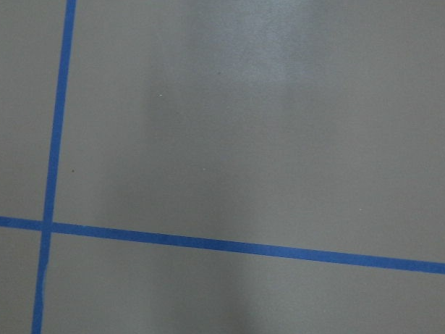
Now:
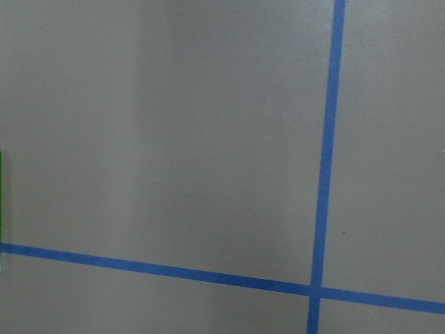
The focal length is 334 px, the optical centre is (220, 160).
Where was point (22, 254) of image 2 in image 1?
out of view
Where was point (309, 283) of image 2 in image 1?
[41, 219]
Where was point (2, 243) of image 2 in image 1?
out of view
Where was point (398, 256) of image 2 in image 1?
[119, 191]
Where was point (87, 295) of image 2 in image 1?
out of view
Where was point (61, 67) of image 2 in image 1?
out of view
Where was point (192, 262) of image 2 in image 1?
out of view
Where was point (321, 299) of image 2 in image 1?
[52, 233]
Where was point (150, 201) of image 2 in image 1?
out of view
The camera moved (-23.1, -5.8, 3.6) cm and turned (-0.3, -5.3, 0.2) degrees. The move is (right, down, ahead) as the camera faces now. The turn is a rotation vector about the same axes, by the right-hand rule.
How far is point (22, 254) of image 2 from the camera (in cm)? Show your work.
In image 1: out of view, so can't triangulate
Depth ≈ 35.3 cm
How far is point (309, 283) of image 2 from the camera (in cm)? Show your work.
In image 1: (41, 219)
Lens distortion: small
Without the rotation = (41, 219) rotated by (0.3, 5.3, -0.2) degrees = (79, 215)
Disparity in x = 79 − 309 = -230 px
Pixels from centre = 79 − 220 = -141 px
Depth = (focal length × move right − pixels from centre × move ahead) ÷ disparity = (334 × (-23.1) − (-141) × 3.6) ÷ (-230) = (-7715.4 − (-507.6)) ÷ (-230) = -7207.8 ÷ (-230) = 31.3 cm
